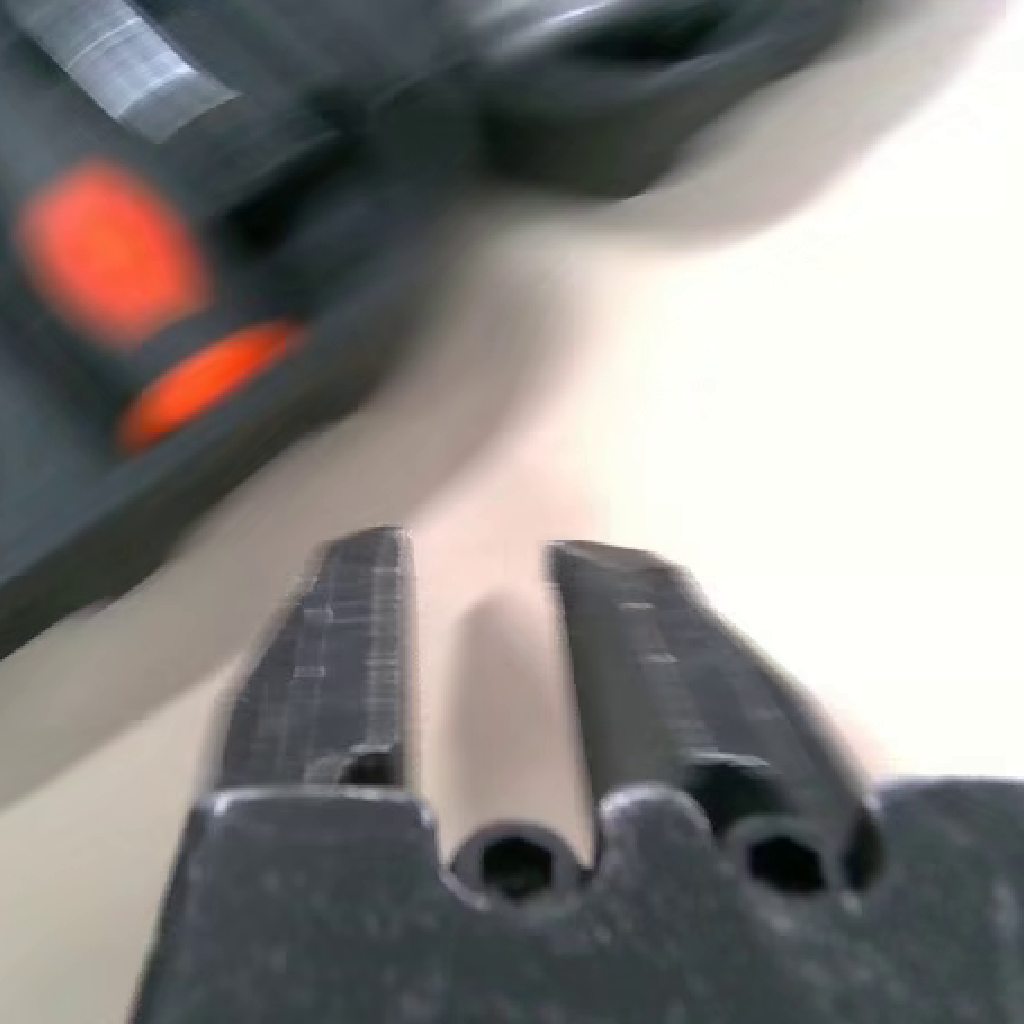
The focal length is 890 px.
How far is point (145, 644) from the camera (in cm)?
12.7
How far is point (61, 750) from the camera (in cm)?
12.2
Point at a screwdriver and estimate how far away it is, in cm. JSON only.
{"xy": [147, 282], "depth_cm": 12.4}
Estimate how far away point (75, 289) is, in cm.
12.5
